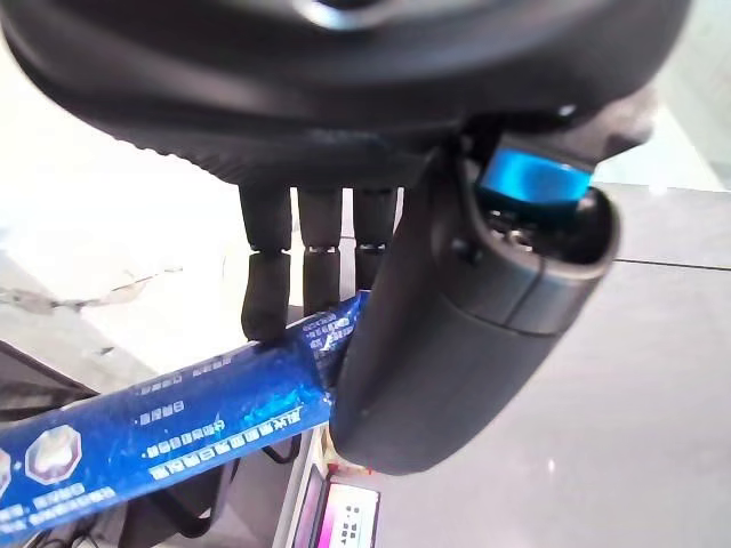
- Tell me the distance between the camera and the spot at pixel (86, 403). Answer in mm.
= 109
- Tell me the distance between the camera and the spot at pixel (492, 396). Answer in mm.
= 60
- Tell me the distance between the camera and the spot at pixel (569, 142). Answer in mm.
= 45
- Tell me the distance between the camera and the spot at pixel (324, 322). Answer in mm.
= 126
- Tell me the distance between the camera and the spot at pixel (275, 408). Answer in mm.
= 113
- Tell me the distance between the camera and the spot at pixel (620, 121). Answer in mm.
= 46
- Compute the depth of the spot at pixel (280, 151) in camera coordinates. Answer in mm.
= 52
